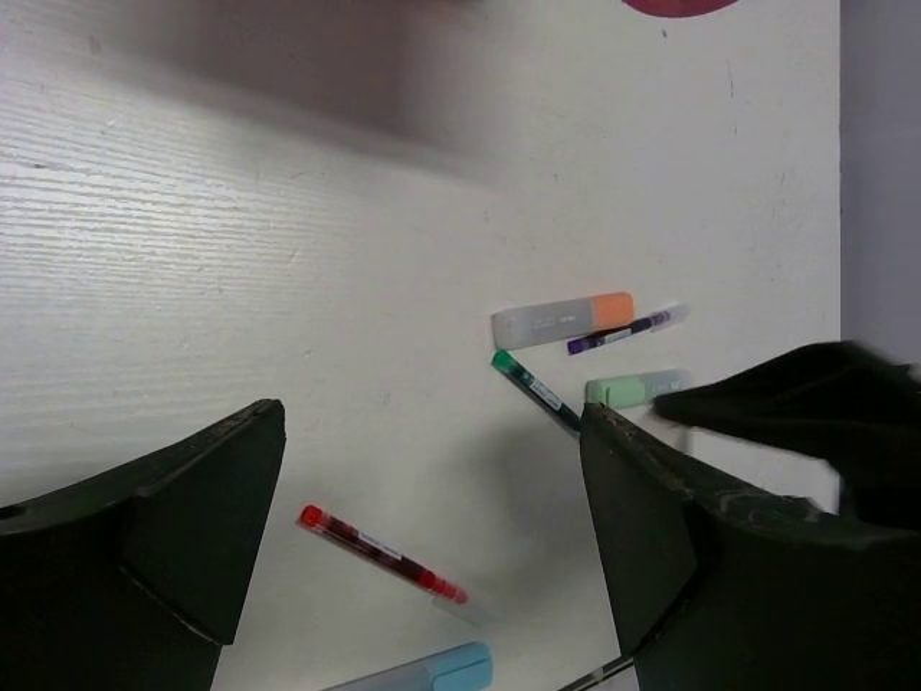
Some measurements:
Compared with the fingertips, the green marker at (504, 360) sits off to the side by 0.037 m right.
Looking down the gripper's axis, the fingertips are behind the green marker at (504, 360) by 0.126 m.
